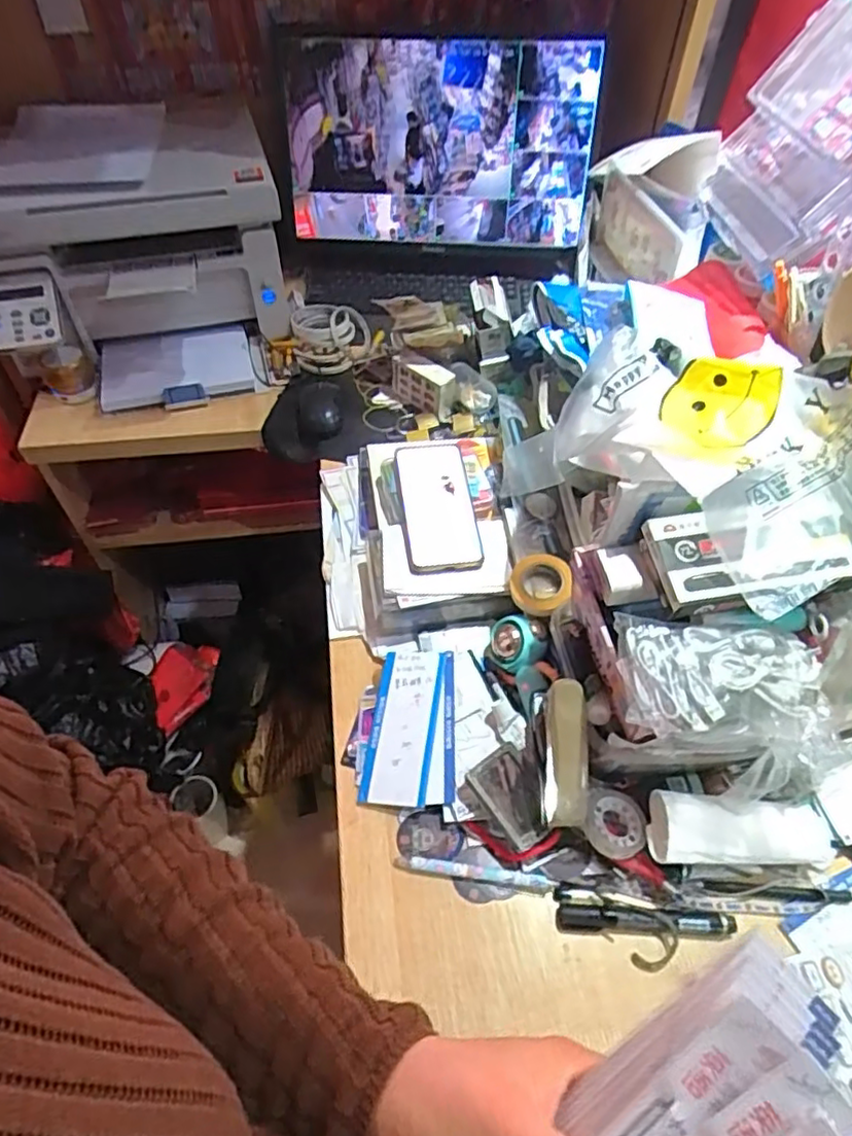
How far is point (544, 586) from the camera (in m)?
0.629
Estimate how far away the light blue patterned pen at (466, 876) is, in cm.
54.7
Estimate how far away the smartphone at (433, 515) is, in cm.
69.9
